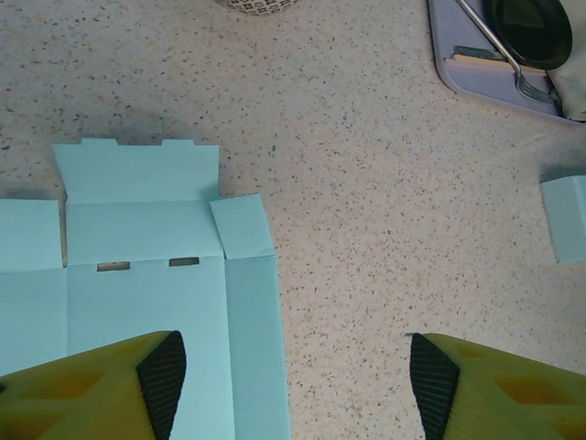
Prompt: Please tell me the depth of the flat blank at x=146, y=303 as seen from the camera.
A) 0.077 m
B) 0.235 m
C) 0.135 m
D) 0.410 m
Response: B

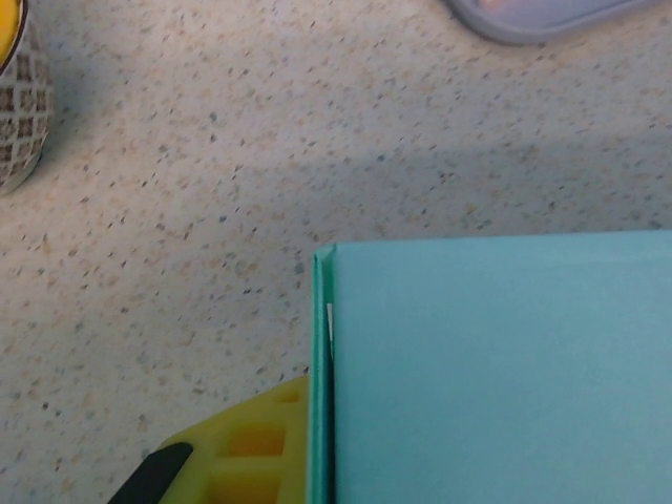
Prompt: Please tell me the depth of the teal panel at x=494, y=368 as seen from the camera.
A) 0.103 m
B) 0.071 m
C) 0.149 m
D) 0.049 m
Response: D

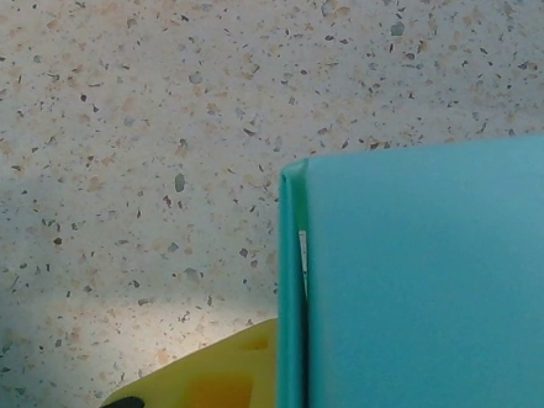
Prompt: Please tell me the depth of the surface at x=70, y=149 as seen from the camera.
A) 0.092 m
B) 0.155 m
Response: B

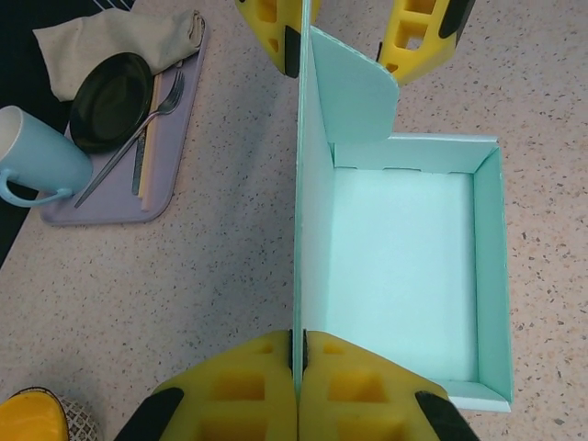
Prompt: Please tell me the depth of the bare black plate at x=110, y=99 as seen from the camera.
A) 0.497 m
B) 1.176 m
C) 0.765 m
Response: A

